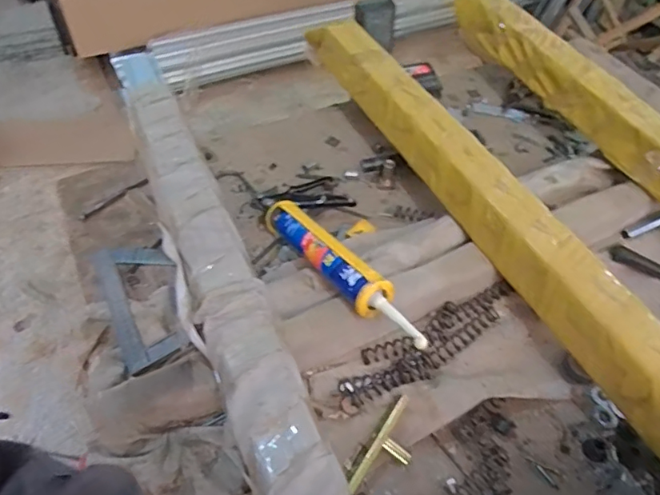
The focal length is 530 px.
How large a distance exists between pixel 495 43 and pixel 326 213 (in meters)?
0.531

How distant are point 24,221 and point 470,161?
1.861m

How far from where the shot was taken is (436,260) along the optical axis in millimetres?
758

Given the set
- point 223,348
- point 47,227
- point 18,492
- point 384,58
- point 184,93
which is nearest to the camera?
point 18,492

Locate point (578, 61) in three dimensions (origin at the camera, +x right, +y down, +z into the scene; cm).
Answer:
(44.6, -33.3, 96.2)

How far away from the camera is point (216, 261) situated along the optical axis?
64.2 cm

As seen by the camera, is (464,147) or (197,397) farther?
(464,147)

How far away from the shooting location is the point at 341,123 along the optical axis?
1029 millimetres

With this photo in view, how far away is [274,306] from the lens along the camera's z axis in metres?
0.705

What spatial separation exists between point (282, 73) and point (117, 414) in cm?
227.9

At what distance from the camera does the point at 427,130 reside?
0.831m

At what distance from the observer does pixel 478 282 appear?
2.456 feet

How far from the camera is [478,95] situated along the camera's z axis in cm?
112.6

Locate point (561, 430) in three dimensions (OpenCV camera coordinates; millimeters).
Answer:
(293, 232, 677)

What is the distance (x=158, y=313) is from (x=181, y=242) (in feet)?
0.364

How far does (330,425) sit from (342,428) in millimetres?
14

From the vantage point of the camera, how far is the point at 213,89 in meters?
2.546

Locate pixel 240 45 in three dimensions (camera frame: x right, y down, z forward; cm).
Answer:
(-41.5, -93.8, 246.5)

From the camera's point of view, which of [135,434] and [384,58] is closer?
[135,434]

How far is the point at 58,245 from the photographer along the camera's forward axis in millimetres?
1931

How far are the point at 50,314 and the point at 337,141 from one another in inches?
51.55

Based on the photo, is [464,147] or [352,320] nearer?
[352,320]

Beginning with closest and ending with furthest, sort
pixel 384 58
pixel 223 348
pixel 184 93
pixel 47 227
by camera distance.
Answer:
pixel 223 348 → pixel 384 58 → pixel 47 227 → pixel 184 93
